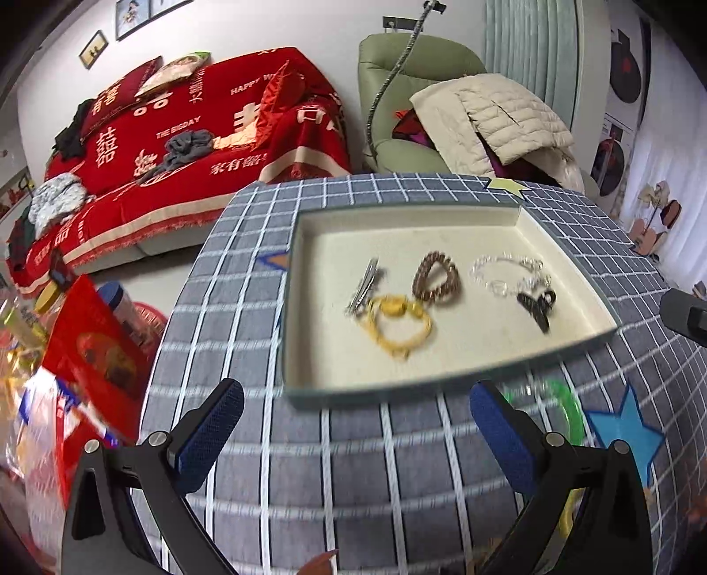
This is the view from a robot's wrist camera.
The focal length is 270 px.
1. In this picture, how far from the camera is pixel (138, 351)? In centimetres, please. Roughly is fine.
Roughly 39 cm.
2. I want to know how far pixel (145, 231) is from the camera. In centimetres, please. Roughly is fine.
Roughly 90 cm.
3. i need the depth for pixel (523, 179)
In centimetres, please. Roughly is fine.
It's roughly 62 cm from the lens.
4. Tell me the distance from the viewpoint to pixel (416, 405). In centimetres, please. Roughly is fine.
17 cm, roughly.
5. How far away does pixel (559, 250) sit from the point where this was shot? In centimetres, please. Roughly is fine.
Approximately 24 cm.
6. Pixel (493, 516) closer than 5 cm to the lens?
no
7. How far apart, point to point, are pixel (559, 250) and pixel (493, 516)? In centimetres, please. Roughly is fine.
The distance is about 27 cm.
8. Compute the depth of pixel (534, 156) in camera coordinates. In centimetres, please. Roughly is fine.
Depth: 59 cm.
